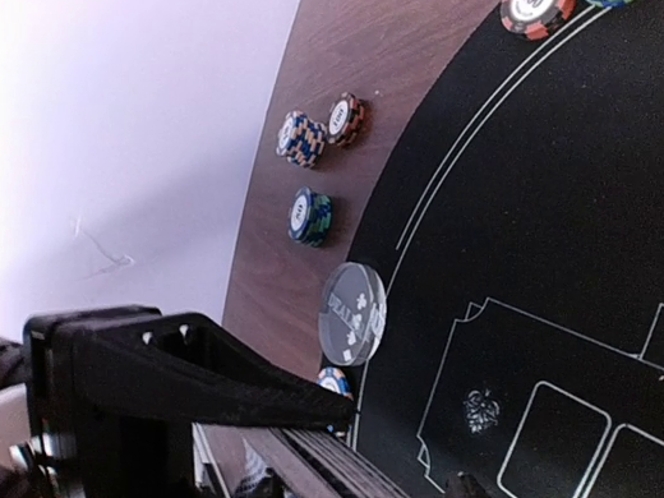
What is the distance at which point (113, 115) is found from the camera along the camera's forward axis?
1.643 feet

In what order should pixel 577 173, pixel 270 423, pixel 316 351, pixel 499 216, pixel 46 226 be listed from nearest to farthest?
pixel 270 423 → pixel 577 173 → pixel 499 216 → pixel 316 351 → pixel 46 226

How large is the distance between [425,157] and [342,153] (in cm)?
10.4

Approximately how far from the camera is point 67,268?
20.19 inches

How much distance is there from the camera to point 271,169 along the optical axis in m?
0.461

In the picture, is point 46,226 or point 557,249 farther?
point 46,226

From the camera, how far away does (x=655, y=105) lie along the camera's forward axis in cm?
11.0

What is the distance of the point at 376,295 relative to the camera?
0.757ft

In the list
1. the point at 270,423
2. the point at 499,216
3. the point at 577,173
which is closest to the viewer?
the point at 270,423

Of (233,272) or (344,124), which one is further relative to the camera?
(233,272)

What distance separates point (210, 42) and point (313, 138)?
31.3 centimetres

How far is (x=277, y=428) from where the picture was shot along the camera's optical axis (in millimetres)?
109

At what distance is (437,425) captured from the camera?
176 millimetres

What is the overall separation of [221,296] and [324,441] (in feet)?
1.691

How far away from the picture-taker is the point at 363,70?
312 mm

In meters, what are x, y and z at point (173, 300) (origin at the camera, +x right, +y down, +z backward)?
(-0.224, 0.071, -0.579)

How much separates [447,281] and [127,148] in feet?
1.577

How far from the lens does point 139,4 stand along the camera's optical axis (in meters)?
0.488

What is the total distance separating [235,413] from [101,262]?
511 millimetres

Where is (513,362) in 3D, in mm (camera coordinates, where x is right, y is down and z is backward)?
(68, 42, -148)

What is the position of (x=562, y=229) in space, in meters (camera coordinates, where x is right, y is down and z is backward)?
(0.082, -0.008, -0.140)

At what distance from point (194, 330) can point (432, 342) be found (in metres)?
0.105

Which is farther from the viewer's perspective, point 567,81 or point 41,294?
point 41,294
